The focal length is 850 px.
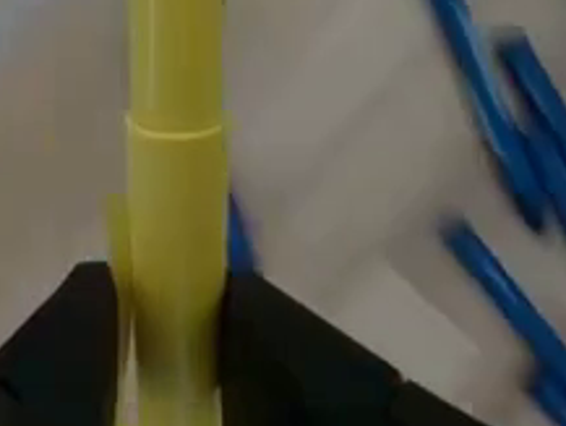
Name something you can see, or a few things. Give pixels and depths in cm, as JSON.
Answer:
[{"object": "yellow stick", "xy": [173, 6], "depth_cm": 8.0}]

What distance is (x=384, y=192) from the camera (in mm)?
262

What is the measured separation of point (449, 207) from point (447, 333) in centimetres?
3.8

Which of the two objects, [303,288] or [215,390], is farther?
[303,288]

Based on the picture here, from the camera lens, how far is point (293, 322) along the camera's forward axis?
0.091 meters

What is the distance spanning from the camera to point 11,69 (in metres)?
0.237

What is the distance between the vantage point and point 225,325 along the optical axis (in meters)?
0.097

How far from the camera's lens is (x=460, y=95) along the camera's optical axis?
10.39 inches

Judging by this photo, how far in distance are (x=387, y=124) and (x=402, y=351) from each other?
0.224 feet

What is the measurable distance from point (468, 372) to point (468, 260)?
34 millimetres

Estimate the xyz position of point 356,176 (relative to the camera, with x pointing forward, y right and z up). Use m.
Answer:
(0.260, 0.020, 0.011)

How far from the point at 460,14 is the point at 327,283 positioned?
88 millimetres

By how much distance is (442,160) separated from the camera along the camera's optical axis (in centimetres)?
26.5

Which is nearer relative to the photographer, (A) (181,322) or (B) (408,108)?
(A) (181,322)

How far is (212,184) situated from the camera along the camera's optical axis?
0.090m

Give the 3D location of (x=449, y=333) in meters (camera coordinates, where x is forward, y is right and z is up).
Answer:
(0.270, 0.048, -0.035)

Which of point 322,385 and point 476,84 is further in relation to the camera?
point 476,84

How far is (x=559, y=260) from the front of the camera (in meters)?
0.274
